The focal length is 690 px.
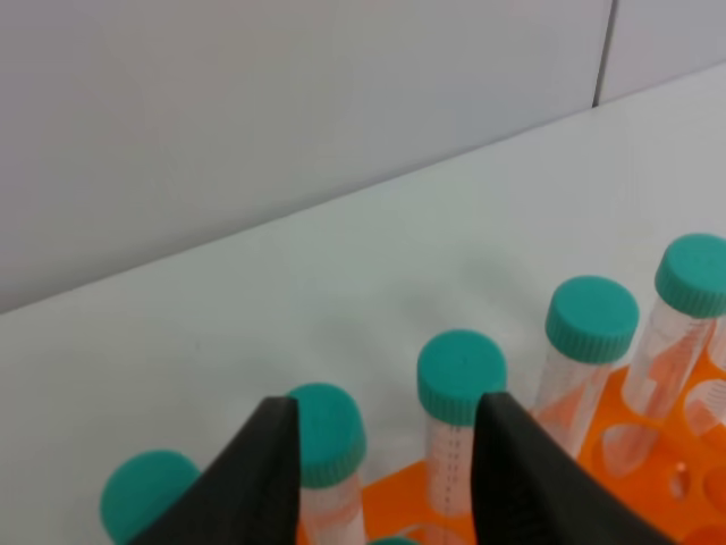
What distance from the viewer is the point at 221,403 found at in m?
0.313

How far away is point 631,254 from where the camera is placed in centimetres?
36.6

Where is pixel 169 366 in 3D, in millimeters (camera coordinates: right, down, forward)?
(-92, 47, 330)

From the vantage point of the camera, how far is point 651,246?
0.370 m

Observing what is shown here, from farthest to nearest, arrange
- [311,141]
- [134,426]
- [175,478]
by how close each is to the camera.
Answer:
[311,141] → [134,426] → [175,478]

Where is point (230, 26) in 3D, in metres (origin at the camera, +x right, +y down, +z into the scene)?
(-0.064, -0.117, 0.340)

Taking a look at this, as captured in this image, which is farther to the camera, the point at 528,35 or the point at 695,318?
the point at 528,35

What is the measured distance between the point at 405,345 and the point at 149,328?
12.9cm

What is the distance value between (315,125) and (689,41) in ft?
0.916

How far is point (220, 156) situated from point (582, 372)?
251 millimetres

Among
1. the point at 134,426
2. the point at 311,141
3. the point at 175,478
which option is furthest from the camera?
the point at 311,141

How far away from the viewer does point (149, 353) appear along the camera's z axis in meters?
0.336

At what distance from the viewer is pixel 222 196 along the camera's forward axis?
0.392 metres

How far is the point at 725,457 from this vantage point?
0.230 meters

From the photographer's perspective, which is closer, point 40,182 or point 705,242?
point 705,242

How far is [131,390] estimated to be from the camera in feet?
1.052

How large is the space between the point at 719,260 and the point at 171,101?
261 mm

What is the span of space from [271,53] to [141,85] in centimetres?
6.7

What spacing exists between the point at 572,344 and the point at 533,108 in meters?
0.315

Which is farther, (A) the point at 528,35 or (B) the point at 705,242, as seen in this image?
(A) the point at 528,35

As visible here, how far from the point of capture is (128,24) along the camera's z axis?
12.54 inches

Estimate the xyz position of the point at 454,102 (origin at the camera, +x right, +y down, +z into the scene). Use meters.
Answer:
(0.057, -0.101, 0.425)

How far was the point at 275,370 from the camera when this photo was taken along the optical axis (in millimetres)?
325
